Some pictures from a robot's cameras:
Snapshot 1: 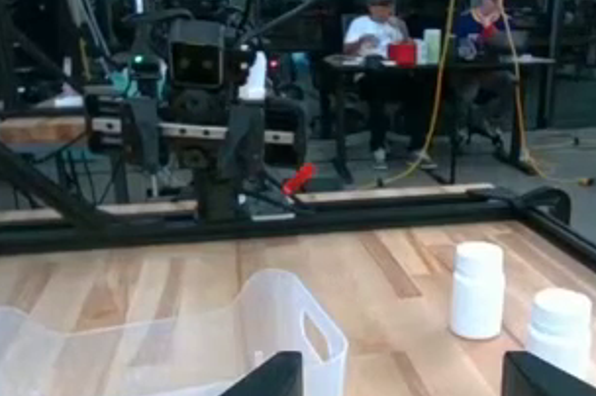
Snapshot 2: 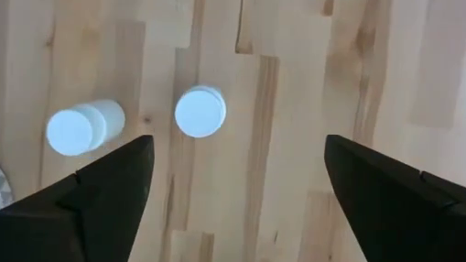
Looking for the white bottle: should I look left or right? Left
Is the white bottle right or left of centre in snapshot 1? Right
